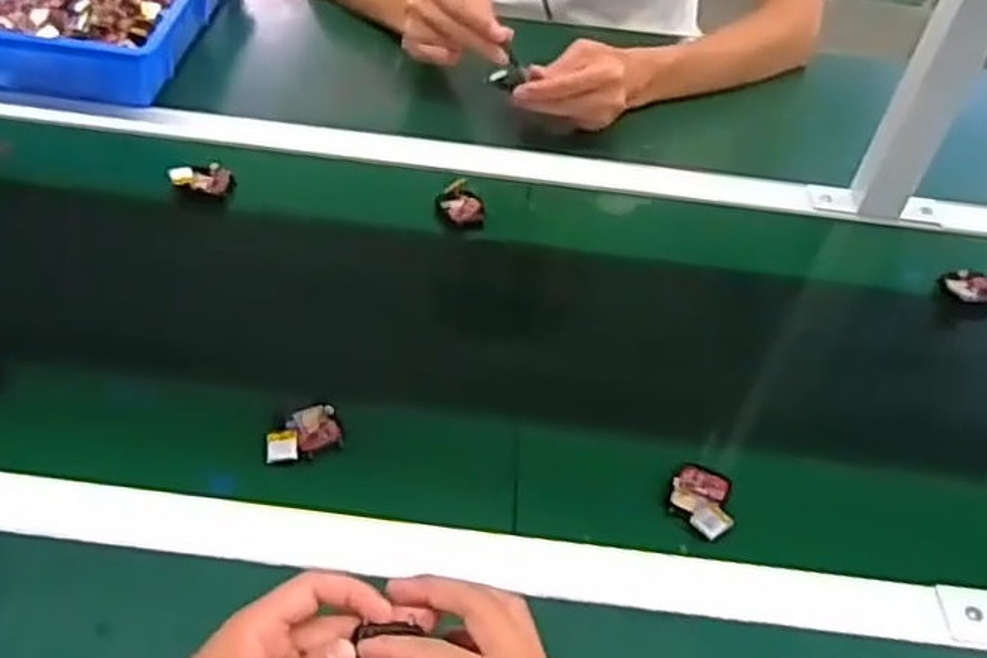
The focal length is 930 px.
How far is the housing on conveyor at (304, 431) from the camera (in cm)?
62.2
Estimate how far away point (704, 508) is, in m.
0.600
